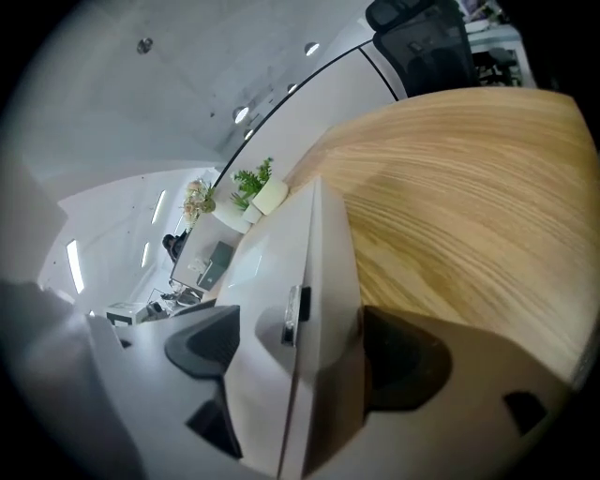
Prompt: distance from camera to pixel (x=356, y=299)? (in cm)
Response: 10.4 cm

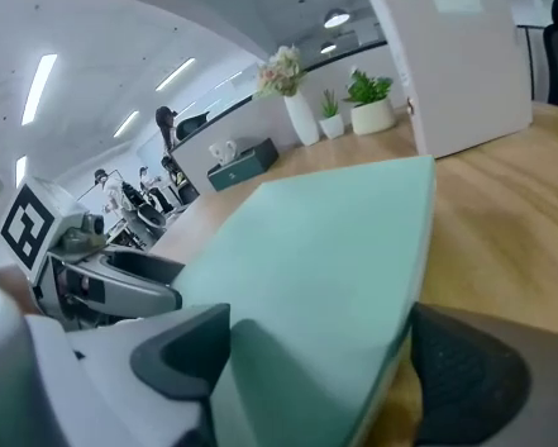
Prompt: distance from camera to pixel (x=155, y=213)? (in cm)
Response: 254.3 cm

